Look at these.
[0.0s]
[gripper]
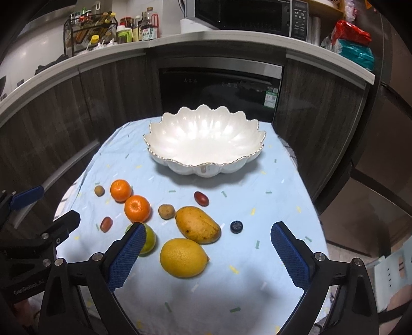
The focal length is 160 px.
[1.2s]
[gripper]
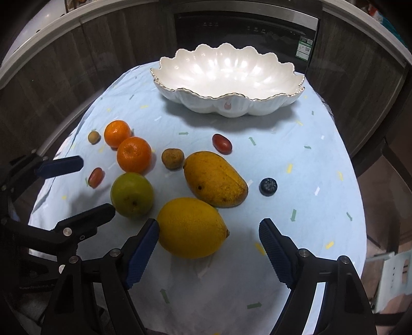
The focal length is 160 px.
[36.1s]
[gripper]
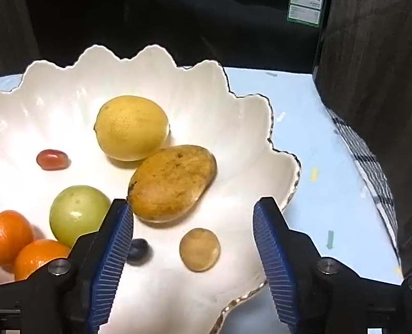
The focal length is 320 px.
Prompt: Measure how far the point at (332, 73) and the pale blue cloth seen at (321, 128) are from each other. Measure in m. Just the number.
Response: 0.164

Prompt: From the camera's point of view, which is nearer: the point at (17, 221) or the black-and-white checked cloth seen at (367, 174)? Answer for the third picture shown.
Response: point at (17, 221)

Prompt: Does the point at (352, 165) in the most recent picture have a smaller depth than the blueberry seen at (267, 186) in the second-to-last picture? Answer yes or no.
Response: No.

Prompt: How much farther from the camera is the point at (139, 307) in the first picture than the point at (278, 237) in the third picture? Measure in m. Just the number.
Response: 0.053

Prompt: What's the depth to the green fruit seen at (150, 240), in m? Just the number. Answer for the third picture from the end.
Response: 0.204

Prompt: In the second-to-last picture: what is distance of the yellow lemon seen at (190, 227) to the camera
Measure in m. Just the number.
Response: 0.114

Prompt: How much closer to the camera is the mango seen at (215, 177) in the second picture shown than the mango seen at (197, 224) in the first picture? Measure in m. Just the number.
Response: 0.068

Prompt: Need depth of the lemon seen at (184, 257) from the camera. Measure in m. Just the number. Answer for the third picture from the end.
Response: 0.172

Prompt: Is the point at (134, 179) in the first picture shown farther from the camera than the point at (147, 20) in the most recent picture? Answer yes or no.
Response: No.

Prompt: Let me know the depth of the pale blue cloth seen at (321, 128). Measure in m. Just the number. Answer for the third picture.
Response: 0.291

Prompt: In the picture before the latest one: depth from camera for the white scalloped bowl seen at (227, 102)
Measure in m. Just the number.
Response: 0.177

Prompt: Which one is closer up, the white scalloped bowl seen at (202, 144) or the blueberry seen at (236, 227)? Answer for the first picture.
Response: blueberry

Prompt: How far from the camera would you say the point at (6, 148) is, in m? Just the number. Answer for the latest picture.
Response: 0.252

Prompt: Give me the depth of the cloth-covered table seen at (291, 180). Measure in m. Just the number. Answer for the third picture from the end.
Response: 0.321

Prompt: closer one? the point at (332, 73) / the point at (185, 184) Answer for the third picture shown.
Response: point at (185, 184)

